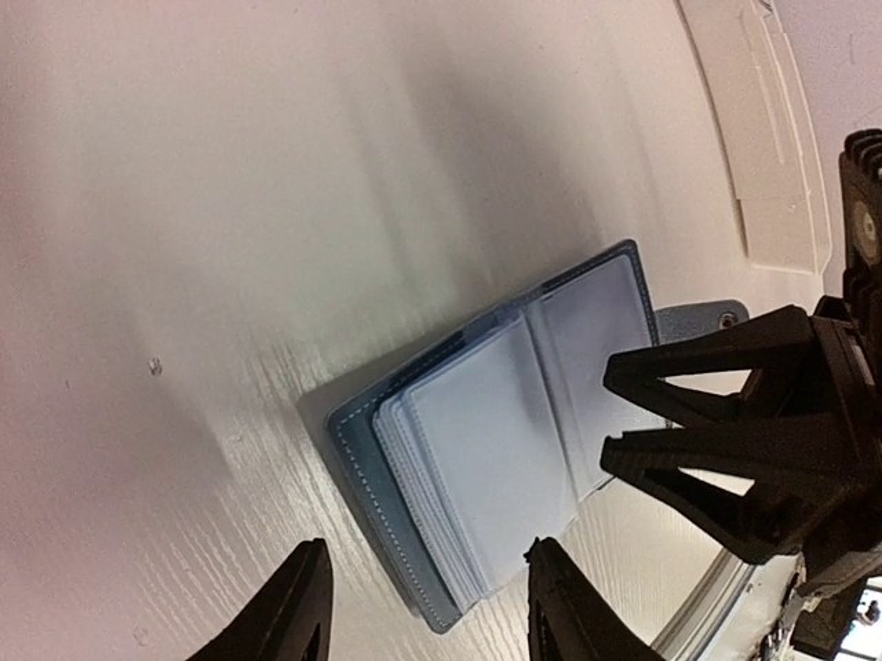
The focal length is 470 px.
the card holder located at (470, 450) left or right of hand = right
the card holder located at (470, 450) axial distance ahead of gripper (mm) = 59
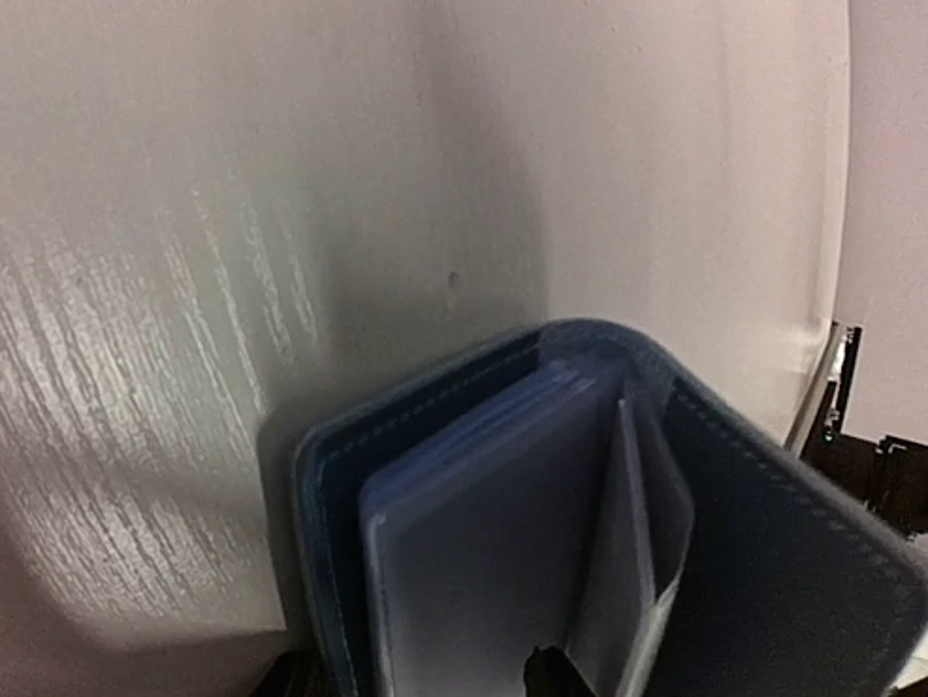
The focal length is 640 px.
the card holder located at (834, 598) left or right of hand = right
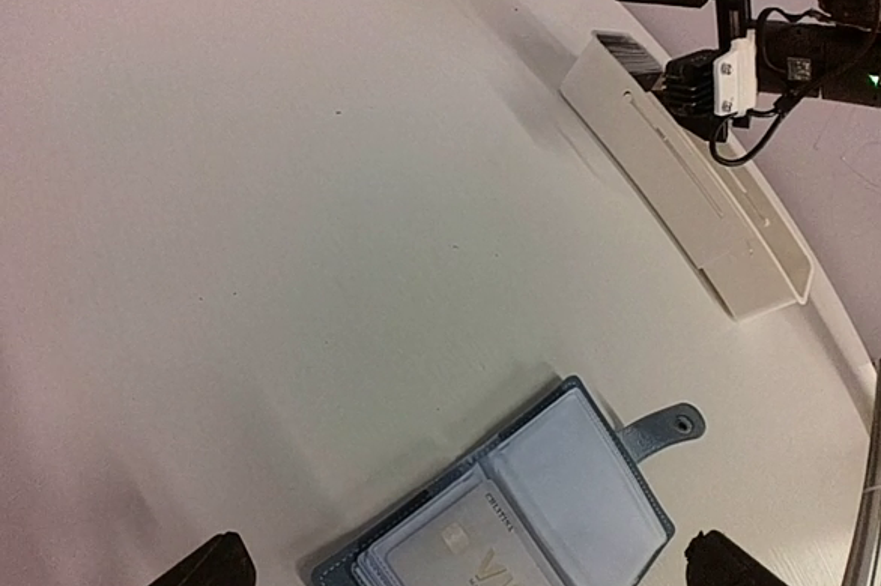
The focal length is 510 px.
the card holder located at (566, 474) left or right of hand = right
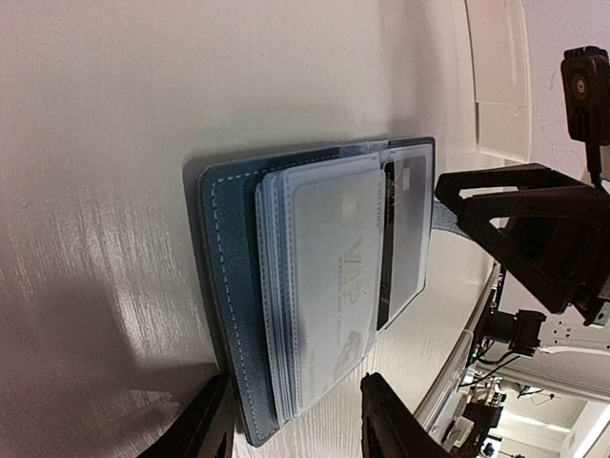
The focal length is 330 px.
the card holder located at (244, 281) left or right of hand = left
